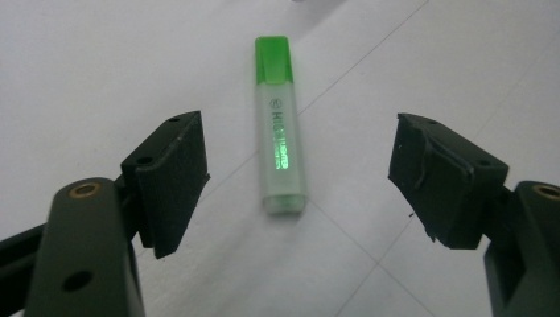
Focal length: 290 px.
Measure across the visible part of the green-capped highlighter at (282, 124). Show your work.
Physical size ≈ 2.1 cm
Edges: (261, 126), (296, 123)
Apparent size = √((296 − 261)² + (126 − 123)²) = 35 px
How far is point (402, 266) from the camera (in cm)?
15.4
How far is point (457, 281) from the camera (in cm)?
15.2
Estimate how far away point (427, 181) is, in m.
0.089
